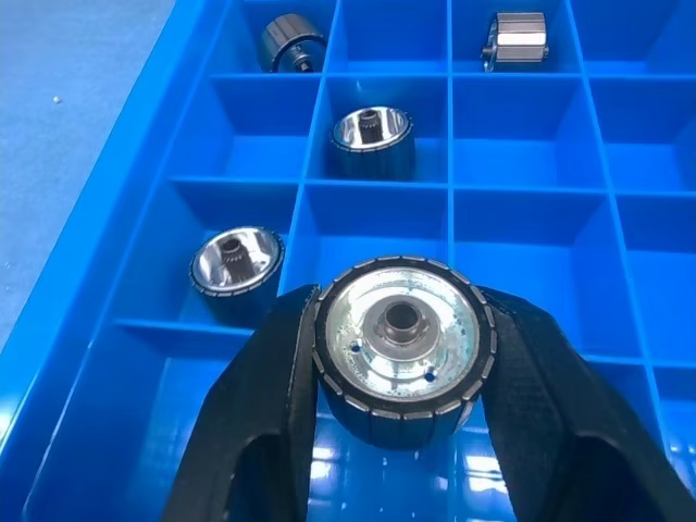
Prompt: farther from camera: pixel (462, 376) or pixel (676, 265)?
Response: Pixel (676, 265).

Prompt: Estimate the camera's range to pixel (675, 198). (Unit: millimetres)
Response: Approximately 137 millimeters.

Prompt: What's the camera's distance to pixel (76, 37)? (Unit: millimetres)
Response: Approximately 296 millimeters.

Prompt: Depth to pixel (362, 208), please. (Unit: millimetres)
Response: Approximately 161 millimeters.

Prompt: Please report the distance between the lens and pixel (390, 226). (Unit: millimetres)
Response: Approximately 166 millimeters.

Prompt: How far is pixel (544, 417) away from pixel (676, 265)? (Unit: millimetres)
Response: Approximately 130 millimeters.

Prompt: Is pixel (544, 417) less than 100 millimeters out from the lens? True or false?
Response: True.

